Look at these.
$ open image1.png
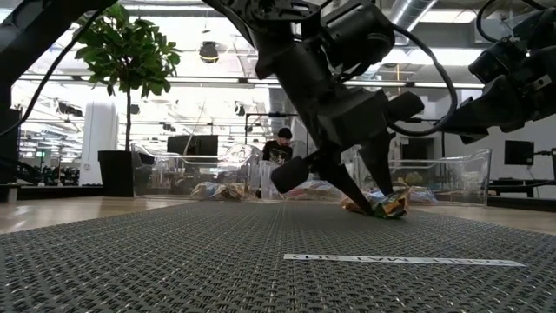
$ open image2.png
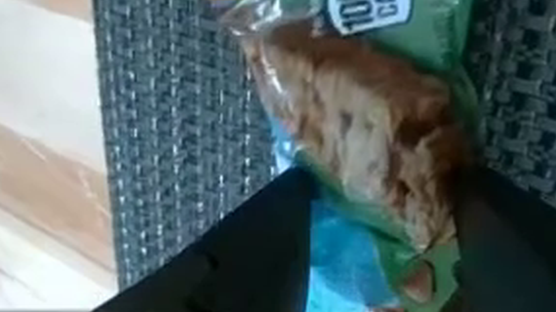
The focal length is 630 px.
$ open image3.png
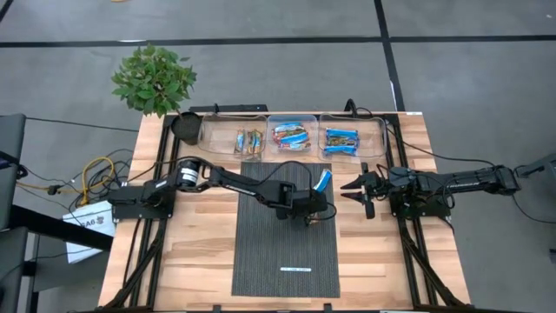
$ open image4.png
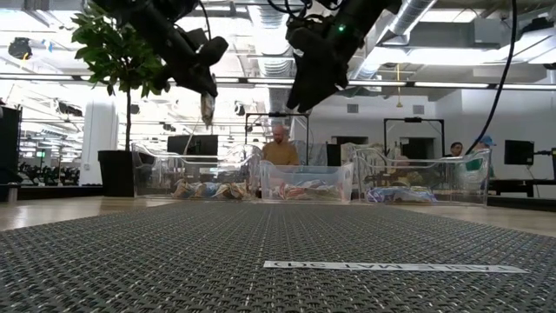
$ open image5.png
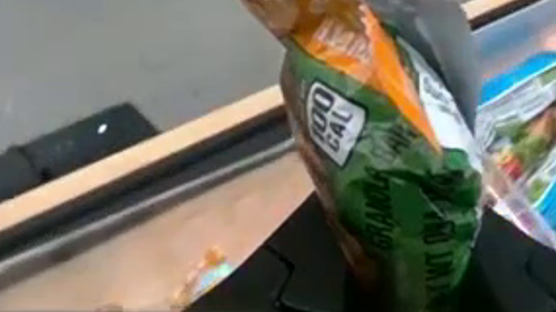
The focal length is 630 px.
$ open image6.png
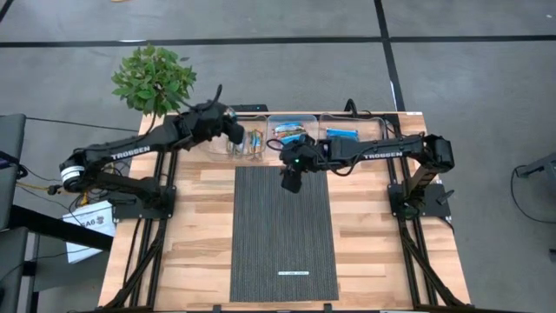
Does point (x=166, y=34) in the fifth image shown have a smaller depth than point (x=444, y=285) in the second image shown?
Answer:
No
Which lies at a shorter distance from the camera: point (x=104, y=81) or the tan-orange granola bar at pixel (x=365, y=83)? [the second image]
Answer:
The tan-orange granola bar at pixel (x=365, y=83)
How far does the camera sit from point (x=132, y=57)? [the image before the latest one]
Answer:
Approx. 1.510 meters
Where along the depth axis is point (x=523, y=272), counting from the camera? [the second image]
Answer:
Approx. 0.077 meters
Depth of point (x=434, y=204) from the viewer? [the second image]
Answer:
Approx. 0.093 meters
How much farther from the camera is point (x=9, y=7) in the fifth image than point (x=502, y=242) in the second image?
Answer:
1.497 meters
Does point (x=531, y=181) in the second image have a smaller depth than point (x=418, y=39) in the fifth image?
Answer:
No
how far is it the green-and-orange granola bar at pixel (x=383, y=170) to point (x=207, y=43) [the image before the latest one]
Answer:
Approx. 1.510 meters
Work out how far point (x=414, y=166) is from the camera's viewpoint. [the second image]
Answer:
Approx. 0.090 meters
